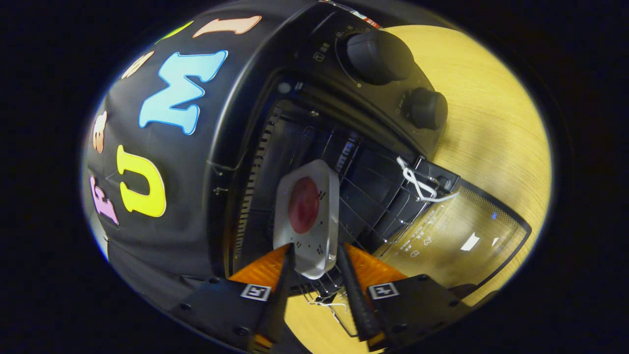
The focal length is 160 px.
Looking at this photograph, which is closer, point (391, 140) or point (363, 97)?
point (363, 97)

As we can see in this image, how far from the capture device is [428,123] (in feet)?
0.283

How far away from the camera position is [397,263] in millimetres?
154

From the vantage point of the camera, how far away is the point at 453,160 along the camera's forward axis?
13.2 cm

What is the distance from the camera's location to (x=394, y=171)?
0.154 meters

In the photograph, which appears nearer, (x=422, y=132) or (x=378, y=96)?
(x=378, y=96)

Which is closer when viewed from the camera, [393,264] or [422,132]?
[422,132]

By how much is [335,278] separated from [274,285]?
5.46 inches

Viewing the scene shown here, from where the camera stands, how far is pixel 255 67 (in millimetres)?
44

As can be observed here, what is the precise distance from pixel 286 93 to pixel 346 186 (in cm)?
17.1

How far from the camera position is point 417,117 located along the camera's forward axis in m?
0.088

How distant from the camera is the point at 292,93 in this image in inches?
2.42

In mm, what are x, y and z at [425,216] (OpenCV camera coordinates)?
(124, 49, 148)

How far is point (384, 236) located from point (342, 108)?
14.8 cm

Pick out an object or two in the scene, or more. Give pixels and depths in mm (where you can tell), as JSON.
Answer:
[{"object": "wire rack", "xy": [373, 196]}, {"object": "white string", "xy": [418, 184]}, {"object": "white square plate", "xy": [319, 231]}, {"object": "black toaster oven", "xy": [255, 93], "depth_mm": 52}, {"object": "light wooden table", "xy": [496, 123]}]

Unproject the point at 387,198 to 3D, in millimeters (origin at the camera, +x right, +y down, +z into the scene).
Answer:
(73, 24, 157)

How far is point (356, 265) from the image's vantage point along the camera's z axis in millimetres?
97

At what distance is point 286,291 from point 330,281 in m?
0.141
